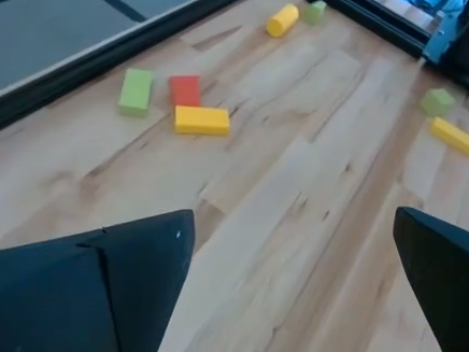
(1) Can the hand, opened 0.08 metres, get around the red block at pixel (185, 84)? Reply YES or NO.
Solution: YES.
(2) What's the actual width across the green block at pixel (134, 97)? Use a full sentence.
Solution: The real width of the green block at pixel (134, 97) is roughly 0.029 metres.
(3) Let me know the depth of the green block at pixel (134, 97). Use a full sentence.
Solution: The estimated depth of the green block at pixel (134, 97) from the camera is 0.388 metres.
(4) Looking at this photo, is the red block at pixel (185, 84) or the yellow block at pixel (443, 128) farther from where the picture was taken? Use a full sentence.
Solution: Checking the red block at pixel (185, 84) against the yellow block at pixel (443, 128), the farther from the camera turns out to be the yellow block.
